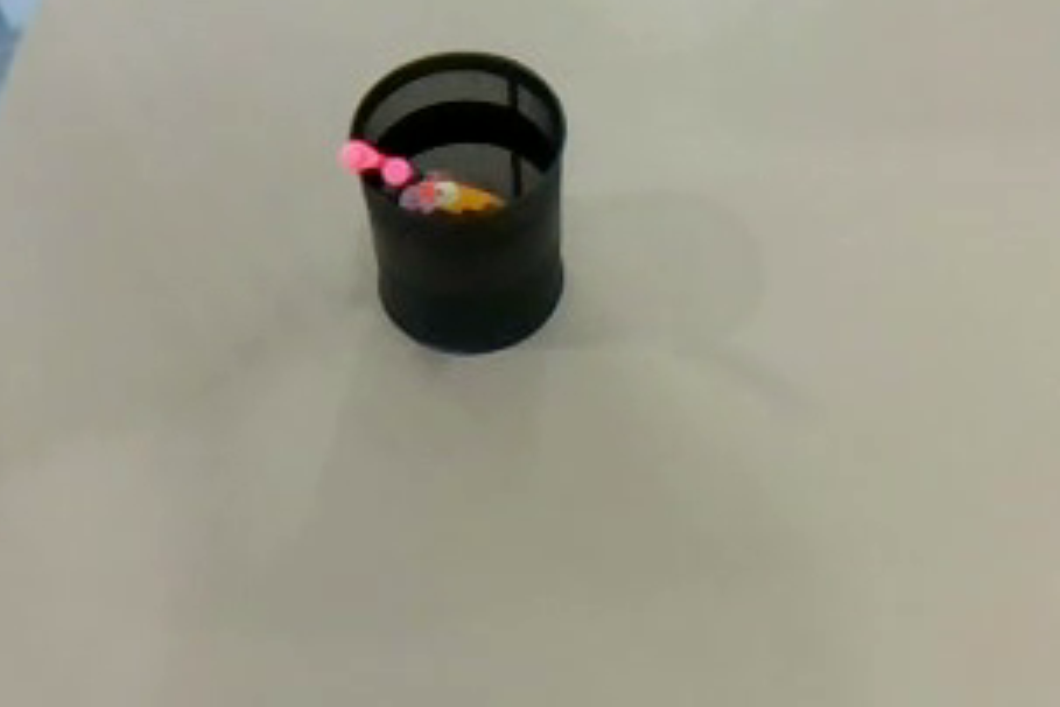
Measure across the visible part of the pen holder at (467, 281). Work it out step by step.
Real size ≈ 12.4 cm
Edge pixels: (458, 54), (458, 351)
Size in pixels = 351 − 54 = 297 px
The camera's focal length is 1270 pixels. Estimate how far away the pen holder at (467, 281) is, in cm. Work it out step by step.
Distance = focal length × real size / size in pixels = 1270 × 12.4 / 297 = 53.0 cm
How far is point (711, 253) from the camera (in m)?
0.547
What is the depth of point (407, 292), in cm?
51.2
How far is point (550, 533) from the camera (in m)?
0.506
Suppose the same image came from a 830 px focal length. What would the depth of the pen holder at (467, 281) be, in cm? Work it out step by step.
Distance = focal length × real size / size in pixels = 830 × 12.4 / 297 = 34.7 cm
